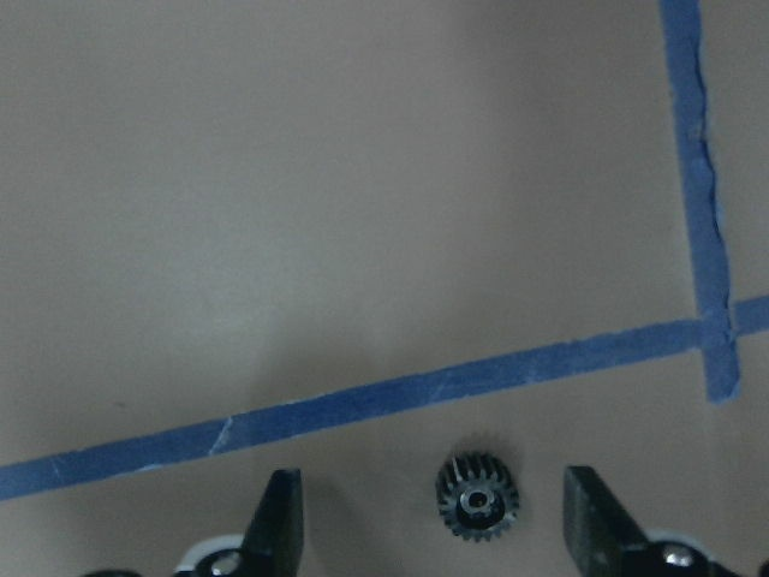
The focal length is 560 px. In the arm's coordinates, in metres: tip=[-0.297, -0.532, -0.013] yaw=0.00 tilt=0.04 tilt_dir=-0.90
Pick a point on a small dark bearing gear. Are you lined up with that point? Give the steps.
Small dark bearing gear: pixel (477, 498)
Spot straight below the gripper: (430, 490)
Gap right in the image ≈ 0.013 m
Gap up in the image ≈ -0.001 m
Image right, in the arm's axes = (cos(yaw), sin(yaw)) = (cos(0.00), sin(0.00)) = (1.000, 0.000)
Image up, in the arm's axes = (-sin(yaw), cos(yaw)) = (0.000, 1.000)
Move = gap right * image right + gap up * image up = 0.013 * (1.000, 0.000) + (-0.001) * (0.000, 1.000) = (0.013, -0.001) m
Target = tip + move = (-0.297, -0.532) + (0.013, -0.001) = (-0.284, -0.533) m
Distance to move = sqrt(0.013^2 + (-0.001)^2) = 0.013 m
Lined up (within 0.02 m)? 0.013 < 0.02, so yes
